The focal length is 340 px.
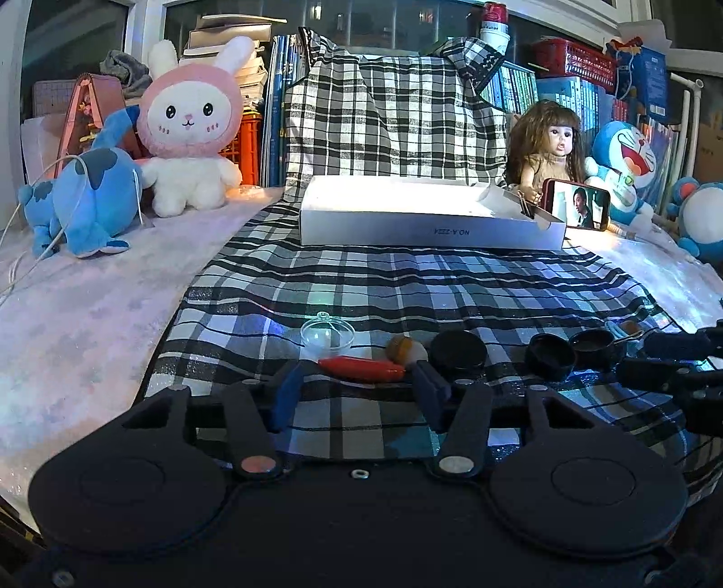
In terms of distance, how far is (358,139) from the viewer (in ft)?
1.736

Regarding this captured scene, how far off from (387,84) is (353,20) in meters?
0.406

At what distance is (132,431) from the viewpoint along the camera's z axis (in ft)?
0.197

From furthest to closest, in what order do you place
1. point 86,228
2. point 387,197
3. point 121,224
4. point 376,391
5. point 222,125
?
point 387,197 > point 222,125 > point 121,224 > point 86,228 > point 376,391

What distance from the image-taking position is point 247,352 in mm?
186

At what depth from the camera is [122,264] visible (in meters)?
0.282

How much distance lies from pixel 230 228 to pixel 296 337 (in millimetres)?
235

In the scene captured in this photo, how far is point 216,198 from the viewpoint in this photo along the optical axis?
18.52 inches

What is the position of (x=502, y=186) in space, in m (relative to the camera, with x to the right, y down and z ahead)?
(0.255, -0.174, 0.546)

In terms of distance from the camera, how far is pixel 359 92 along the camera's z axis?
0.516 meters

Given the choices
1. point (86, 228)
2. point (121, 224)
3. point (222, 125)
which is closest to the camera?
point (86, 228)

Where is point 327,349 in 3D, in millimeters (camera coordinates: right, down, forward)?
(-18, 38, 196)

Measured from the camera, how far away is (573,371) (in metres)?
0.178

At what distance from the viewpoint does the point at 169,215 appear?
43.4 cm

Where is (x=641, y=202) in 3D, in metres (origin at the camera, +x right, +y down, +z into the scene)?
(0.627, -0.181, 0.537)

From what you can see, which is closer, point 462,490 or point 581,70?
point 462,490

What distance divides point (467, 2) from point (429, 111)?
524 millimetres

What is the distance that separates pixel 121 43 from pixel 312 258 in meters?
0.839

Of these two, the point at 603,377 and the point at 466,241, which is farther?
the point at 466,241

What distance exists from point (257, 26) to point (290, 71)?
13.4 cm

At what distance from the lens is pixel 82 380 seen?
14.5cm

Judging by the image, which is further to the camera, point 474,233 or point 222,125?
point 222,125

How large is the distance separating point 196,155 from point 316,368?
0.422 meters
